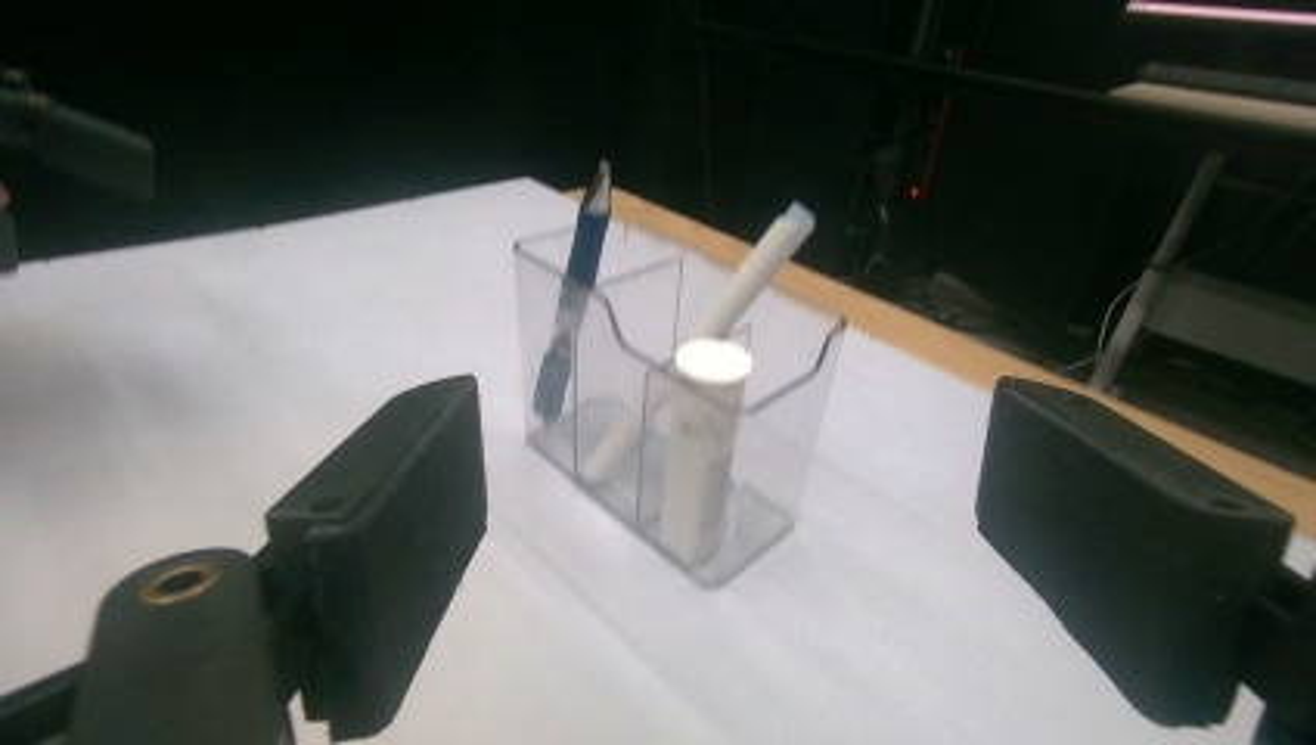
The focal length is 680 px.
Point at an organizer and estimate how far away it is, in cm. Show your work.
Position in the image: (659, 284)
Edges: (521, 340), (808, 467)
Size in pixels = sqrt((808 - 521)^2 + (467 - 340)^2) = 314 px
Actual size ≈ 13.3 cm
Depth = focal length * actual size / size in pixels = 680 * 13.3 / 314 = 28.8 cm
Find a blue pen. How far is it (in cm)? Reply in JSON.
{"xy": [597, 206], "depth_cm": 23.7}
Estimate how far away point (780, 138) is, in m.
1.562
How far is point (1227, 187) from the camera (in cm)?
145.3
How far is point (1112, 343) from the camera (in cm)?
149.2
